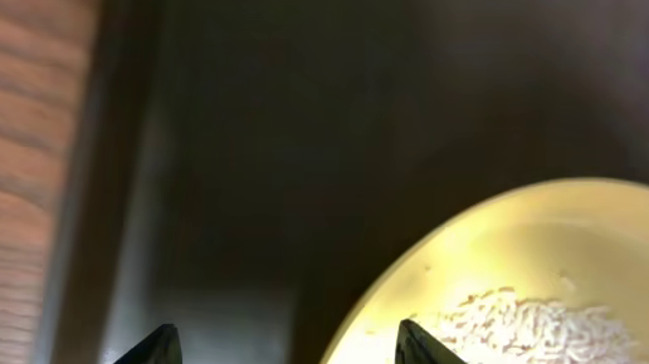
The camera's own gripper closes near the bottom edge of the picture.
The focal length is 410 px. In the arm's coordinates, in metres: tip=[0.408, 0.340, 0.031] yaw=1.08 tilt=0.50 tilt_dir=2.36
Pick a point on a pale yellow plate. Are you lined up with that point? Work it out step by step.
Pale yellow plate: pixel (579, 241)
Going straight down, the gripper lands at: (264, 327)
Error right in the image ≈ 0.109 m
Error up in the image ≈ 0.027 m
Image right, in the arm's axes = (cos(yaw), sin(yaw)) = (cos(1.08), sin(1.08)) = (0.471, 0.882)
Image up, in the arm's axes = (-sin(yaw), cos(yaw)) = (-0.882, 0.471)
Move = error right × image right + error up × image up = 0.109 × (0.471, 0.882) + 0.027 × (-0.882, 0.471) = (0.028, 0.109) m
Target = tip + move = (0.408, 0.340) + (0.028, 0.109) = (0.436, 0.449) m
Length of the move = √(0.028² + 0.109²) = 0.113 m
Lined up (within 0.02 m)? 0.113 ≥ 0.02, so no
